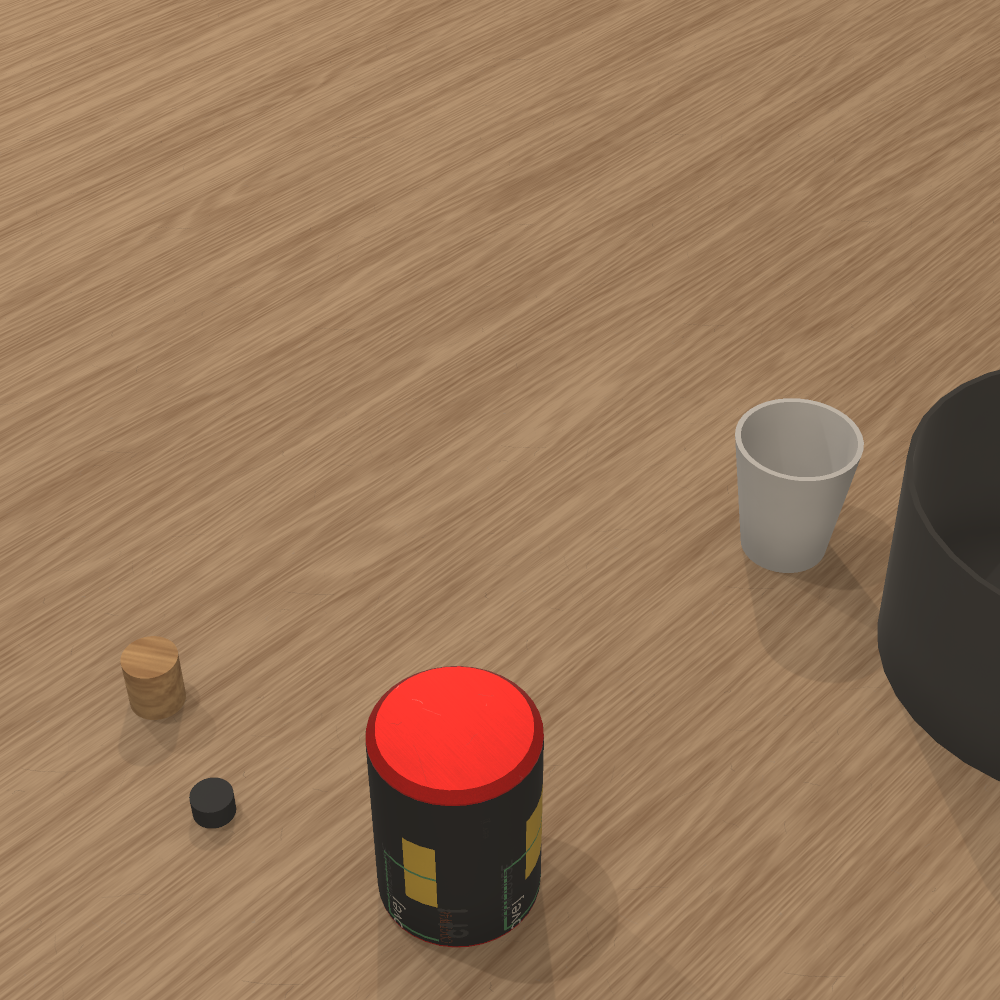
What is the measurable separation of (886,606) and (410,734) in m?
0.28

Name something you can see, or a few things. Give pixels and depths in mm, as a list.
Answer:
- cap [212, 803]: 792 mm
- cup [786, 504]: 878 mm

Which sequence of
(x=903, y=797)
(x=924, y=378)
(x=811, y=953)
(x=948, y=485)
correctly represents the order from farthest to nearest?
(x=924, y=378) → (x=948, y=485) → (x=903, y=797) → (x=811, y=953)

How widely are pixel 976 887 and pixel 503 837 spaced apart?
0.755ft

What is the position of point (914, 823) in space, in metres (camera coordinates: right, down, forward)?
(0.195, 0.152, 0.798)

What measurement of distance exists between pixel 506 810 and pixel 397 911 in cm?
9.2

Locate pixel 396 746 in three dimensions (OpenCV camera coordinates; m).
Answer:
(-0.042, 0.101, 0.693)

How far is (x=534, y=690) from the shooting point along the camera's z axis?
2.821ft

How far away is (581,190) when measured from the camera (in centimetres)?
120.5

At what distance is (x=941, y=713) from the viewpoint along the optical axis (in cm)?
82.1

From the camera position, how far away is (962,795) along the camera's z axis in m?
0.81

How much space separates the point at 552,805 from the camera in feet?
2.65

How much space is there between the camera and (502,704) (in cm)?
70.9

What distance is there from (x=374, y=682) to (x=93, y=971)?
20.2cm

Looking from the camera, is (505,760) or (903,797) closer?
(505,760)

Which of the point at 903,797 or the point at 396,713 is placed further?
the point at 903,797

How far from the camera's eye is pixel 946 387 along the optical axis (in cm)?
103.9

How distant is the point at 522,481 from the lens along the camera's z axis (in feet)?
3.21
